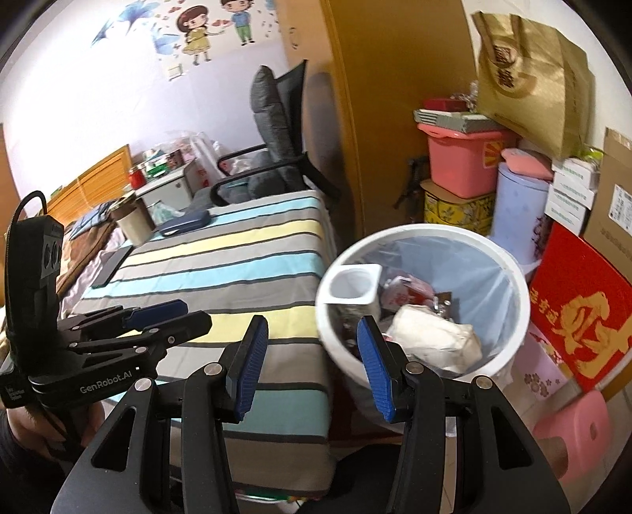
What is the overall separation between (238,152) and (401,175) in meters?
0.735

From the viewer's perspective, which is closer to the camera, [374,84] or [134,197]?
[134,197]

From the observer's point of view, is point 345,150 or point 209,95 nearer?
point 345,150

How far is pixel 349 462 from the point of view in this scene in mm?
197

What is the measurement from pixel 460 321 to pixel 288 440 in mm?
279

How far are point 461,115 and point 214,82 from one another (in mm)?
1279

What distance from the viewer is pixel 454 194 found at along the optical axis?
2.080 feet

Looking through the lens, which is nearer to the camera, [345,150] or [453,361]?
[453,361]

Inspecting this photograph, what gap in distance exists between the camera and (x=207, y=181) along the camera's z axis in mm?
1190

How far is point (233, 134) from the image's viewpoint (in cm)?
122.3

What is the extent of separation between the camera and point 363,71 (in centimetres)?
51.8

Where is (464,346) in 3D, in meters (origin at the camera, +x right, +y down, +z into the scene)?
(0.133, 0.073, 0.168)

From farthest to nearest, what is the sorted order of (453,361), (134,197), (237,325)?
(134,197) > (237,325) > (453,361)

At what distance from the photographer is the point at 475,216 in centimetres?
62.5

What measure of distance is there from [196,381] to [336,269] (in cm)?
24.5

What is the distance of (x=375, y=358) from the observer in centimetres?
8.6

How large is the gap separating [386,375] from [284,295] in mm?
235

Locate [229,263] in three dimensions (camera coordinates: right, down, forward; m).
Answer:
(-0.130, 0.003, 0.383)

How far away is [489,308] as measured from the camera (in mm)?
243

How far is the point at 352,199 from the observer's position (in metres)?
0.792

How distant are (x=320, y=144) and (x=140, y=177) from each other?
2.785ft

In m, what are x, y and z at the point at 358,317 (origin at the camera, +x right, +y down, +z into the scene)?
(0.054, 0.061, 0.259)

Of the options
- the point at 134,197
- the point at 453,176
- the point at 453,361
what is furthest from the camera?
the point at 453,176
